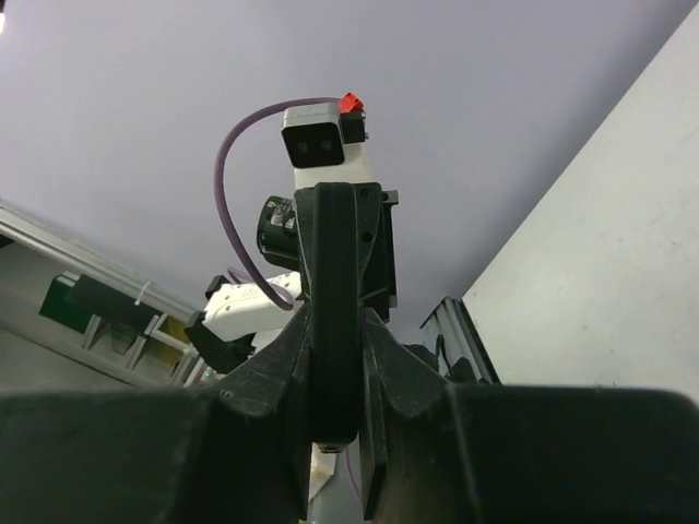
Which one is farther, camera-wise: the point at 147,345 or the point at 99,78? point at 147,345
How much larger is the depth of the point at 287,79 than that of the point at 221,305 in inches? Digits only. 6.2
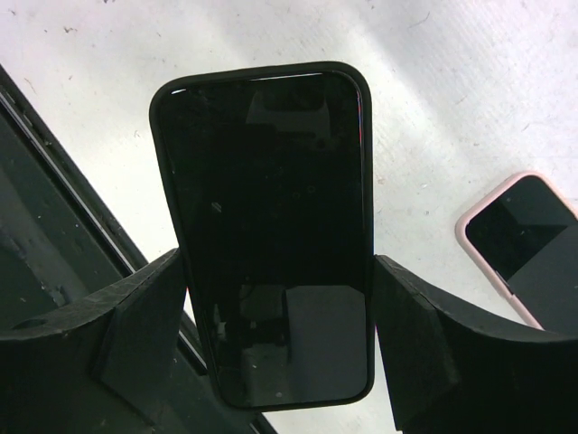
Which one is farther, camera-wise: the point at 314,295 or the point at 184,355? point at 184,355
